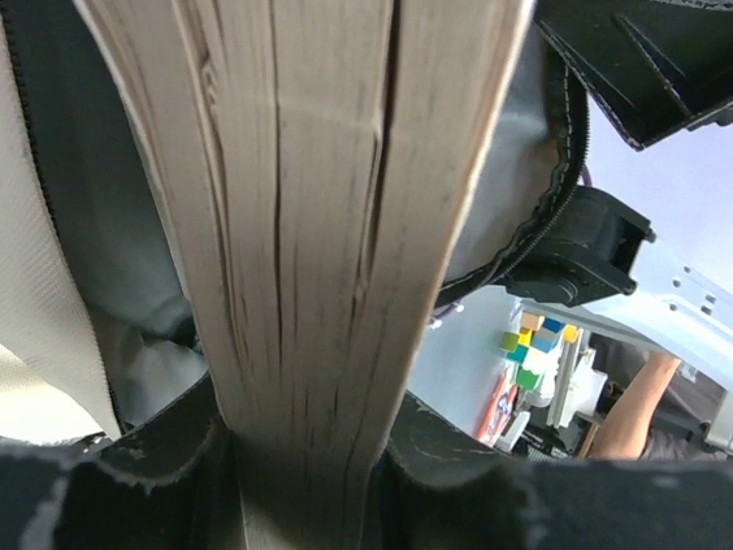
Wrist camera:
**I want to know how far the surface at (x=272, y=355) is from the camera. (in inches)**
Approximately 3.0 inches.

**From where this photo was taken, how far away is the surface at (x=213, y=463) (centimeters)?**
7.2 centimeters, roughly.

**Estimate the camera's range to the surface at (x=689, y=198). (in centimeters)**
It's 70.3 centimeters away.

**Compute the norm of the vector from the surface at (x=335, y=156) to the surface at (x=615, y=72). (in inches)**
roughly 8.6 inches

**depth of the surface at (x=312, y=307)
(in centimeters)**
The surface at (x=312, y=307) sits about 7.1 centimeters away.

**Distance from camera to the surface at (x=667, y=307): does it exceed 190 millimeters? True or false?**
true

